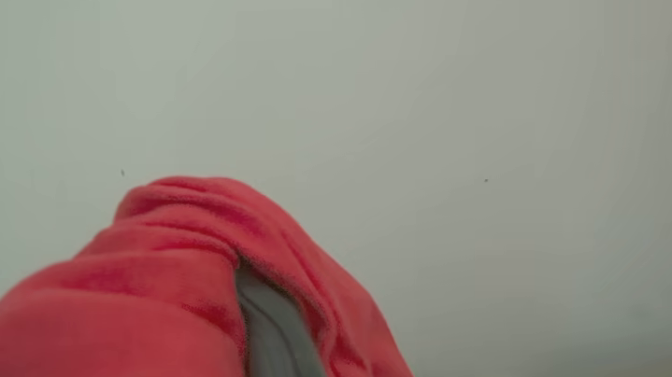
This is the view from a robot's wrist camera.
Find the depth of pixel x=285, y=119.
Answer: roughly 61.6 cm
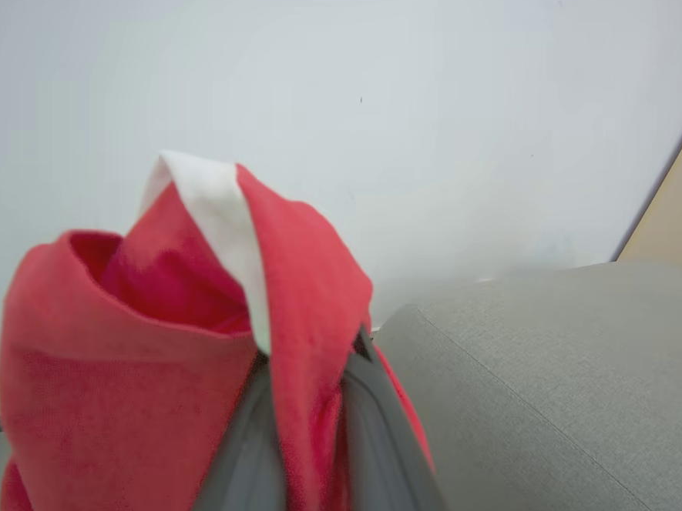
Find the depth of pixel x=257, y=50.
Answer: roughly 48.5 cm
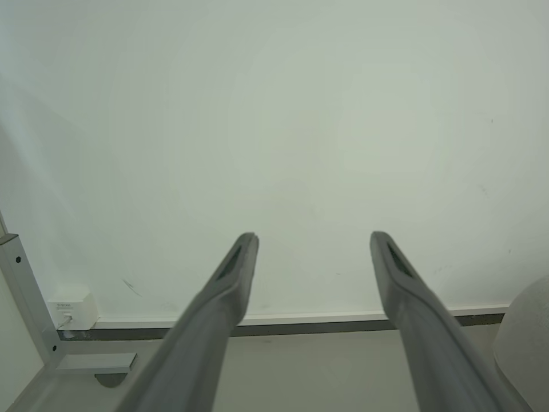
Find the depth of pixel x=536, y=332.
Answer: roughly 42.7 cm
